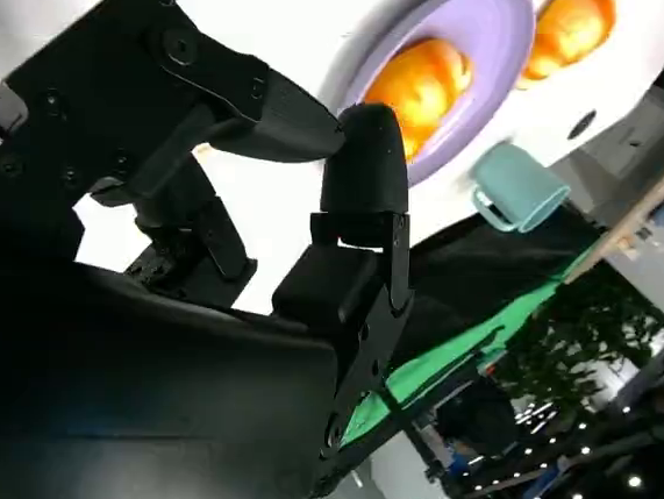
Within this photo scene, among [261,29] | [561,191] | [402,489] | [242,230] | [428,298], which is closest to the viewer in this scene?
[261,29]

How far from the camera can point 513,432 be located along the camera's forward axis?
9.860 ft

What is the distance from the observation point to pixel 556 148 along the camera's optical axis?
697mm

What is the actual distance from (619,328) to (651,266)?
1.879 m

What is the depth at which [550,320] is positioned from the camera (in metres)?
3.959

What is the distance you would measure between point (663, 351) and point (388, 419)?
14.437ft

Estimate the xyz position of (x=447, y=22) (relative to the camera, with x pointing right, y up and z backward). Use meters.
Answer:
(0.079, 0.156, -0.307)

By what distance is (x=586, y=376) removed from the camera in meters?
3.929

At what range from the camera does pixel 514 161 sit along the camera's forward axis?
534 mm

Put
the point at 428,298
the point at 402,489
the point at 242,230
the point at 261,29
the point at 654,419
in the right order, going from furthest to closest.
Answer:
1. the point at 654,419
2. the point at 402,489
3. the point at 428,298
4. the point at 242,230
5. the point at 261,29

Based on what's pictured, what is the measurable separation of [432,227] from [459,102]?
25.3 cm

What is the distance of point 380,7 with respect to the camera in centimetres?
27.0

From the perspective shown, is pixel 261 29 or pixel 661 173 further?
pixel 661 173

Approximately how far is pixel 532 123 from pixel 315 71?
390 millimetres

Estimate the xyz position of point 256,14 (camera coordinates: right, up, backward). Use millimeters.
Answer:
(-38, 119, -228)

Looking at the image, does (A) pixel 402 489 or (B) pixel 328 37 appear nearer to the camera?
(B) pixel 328 37

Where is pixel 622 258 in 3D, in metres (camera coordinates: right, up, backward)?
(1.462, -0.047, -2.225)

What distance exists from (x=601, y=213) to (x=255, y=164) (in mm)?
2061

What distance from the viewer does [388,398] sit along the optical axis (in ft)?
2.901

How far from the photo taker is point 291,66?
26.6 cm

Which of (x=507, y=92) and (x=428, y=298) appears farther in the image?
(x=428, y=298)

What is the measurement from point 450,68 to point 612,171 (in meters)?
1.967

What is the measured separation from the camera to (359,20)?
0.881 feet
